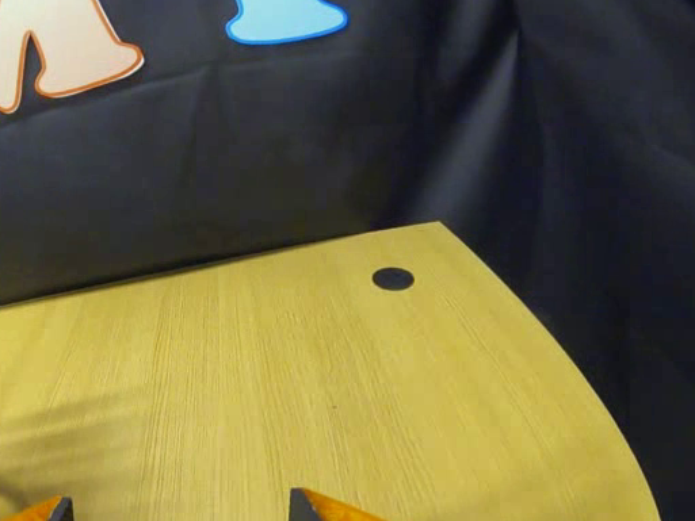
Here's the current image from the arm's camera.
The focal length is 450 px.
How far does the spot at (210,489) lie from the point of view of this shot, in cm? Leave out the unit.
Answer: 31.6
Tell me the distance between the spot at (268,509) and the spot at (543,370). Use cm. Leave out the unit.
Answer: 32.4
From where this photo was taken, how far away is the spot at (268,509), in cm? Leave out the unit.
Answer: 30.3
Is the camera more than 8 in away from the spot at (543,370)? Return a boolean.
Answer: true
